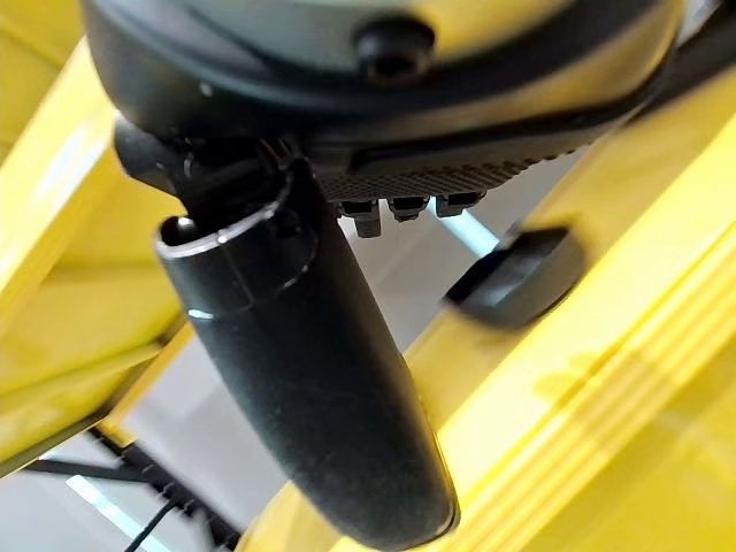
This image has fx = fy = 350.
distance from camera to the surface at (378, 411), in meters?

Approx. 0.072 meters

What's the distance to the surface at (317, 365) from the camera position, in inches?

Approx. 2.6 inches

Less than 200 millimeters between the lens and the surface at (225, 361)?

Yes

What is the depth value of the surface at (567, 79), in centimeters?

Approx. 4.9 centimeters

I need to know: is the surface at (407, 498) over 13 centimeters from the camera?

No

